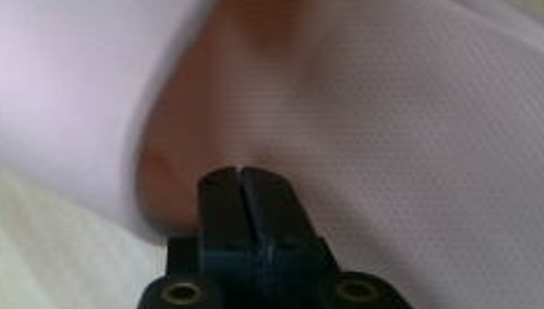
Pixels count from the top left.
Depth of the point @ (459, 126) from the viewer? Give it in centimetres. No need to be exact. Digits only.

15

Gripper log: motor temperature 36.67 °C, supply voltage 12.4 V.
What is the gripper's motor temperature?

36.67 °C

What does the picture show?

A close-up of a black two-jaw gripper in front of a pale, curved, dimpled material with a shadowed brownish opening, over a light surface.

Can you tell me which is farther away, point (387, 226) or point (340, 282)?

point (387, 226)

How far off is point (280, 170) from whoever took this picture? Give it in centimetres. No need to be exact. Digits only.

16

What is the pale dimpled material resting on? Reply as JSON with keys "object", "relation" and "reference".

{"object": "pale dimpled material", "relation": "on", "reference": "light-coloured surface"}

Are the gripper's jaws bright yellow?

No, they're black.

